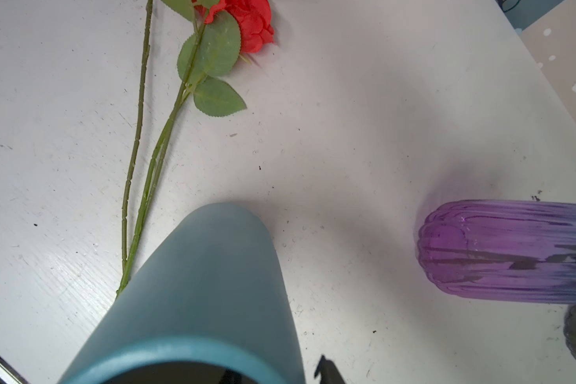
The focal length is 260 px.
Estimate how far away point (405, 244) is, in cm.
32.9
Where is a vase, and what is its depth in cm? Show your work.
Position in the image: (504, 250)
Opposite edges: (537, 302), (542, 202)
Apparent size = √((542 - 537)² + (302 - 202)²) = 100 px
Real size ≈ 8.0 cm
Distance from the camera = focal length · real size / apparent size = 260 · 8.0 / 100 = 20.8 cm
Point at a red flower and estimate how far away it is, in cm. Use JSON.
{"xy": [240, 6], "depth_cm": 24.2}
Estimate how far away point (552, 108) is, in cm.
39.6
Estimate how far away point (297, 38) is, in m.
0.311
